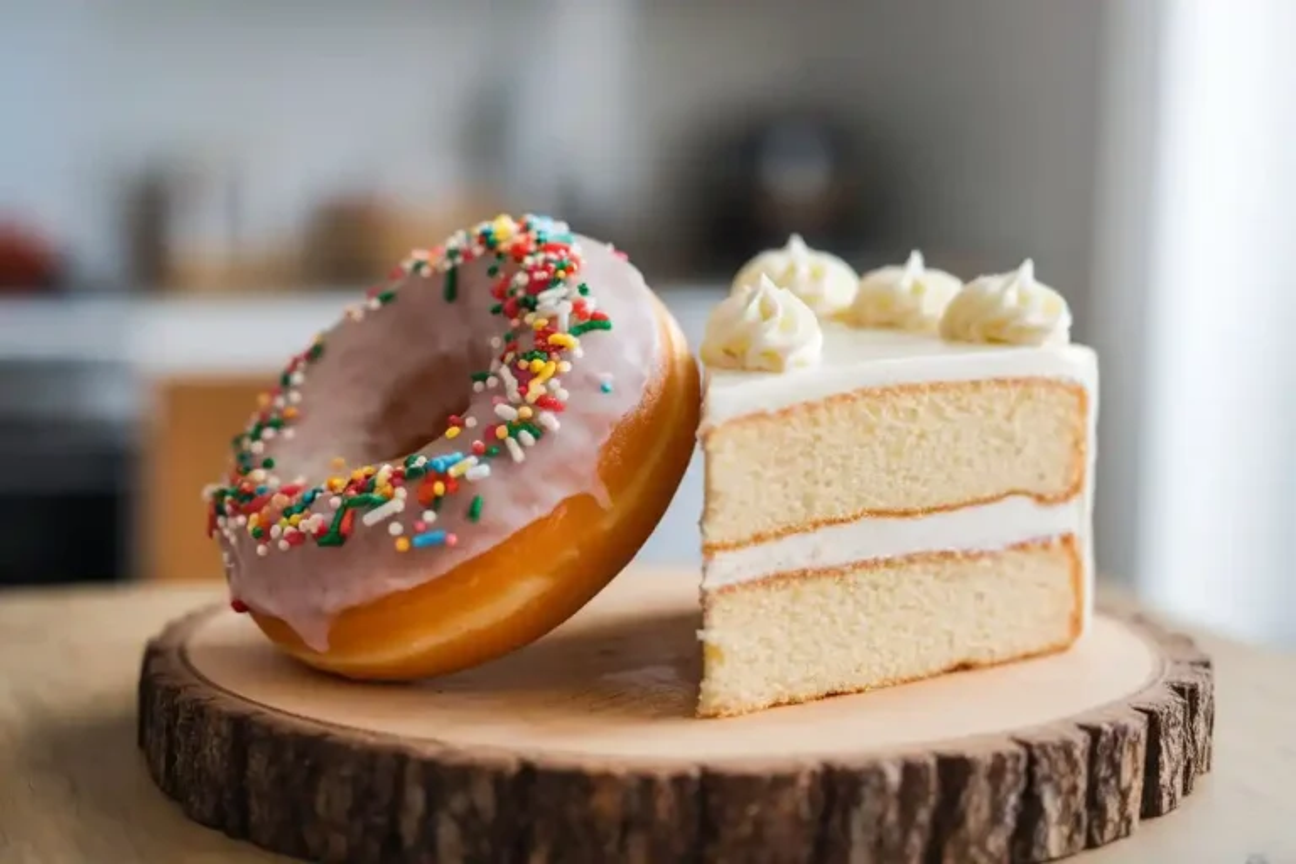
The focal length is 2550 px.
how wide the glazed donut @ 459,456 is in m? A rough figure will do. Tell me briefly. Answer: The estimated width of the glazed donut @ 459,456 is 0.09 metres.
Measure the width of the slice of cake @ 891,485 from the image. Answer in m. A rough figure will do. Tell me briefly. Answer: The slice of cake @ 891,485 is roughly 0.08 metres across.
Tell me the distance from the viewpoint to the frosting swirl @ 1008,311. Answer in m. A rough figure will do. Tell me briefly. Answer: The range from the camera to the frosting swirl @ 1008,311 is 0.47 metres.
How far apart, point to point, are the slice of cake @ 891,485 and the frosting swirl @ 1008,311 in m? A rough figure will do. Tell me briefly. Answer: The 3D distance between the slice of cake @ 891,485 and the frosting swirl @ 1008,311 comes to 0.04 metres.
